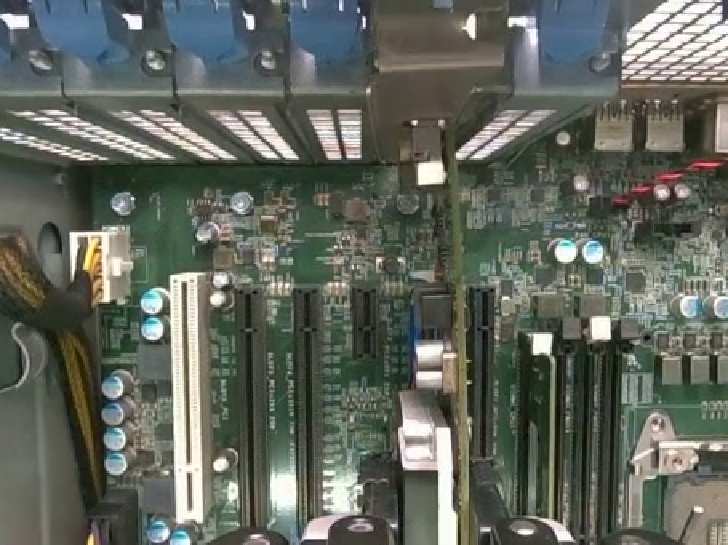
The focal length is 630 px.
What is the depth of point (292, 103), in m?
0.12
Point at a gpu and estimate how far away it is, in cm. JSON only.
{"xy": [431, 485], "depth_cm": 12.9}
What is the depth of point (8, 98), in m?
0.11
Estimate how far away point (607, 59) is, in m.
0.11
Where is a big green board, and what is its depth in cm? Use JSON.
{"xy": [343, 208], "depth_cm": 22.4}
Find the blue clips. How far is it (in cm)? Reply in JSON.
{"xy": [199, 15], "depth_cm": 10.0}
